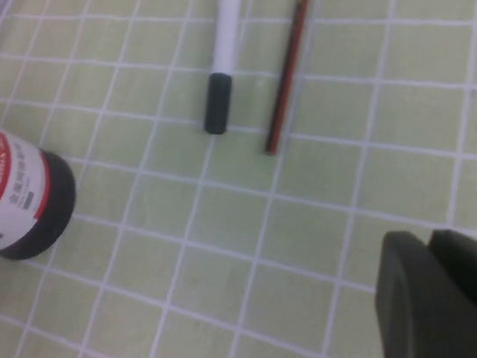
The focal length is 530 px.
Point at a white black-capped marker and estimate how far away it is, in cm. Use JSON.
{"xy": [220, 82], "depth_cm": 34.1}
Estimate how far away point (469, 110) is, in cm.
27.9
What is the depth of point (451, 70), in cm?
29.0
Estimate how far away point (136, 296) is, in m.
0.324
